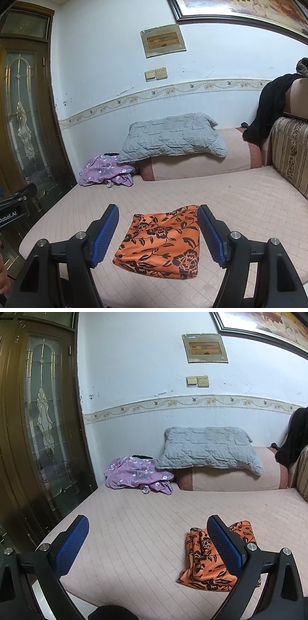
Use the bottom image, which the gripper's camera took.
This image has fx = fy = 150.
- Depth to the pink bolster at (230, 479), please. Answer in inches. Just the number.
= 31.5
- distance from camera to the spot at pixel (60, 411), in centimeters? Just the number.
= 98.9
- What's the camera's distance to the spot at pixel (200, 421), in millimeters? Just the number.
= 1052
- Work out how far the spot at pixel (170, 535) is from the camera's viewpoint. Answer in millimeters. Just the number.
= 524
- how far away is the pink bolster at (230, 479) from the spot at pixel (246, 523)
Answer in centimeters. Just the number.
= 39.2
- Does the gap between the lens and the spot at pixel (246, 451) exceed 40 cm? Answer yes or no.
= Yes
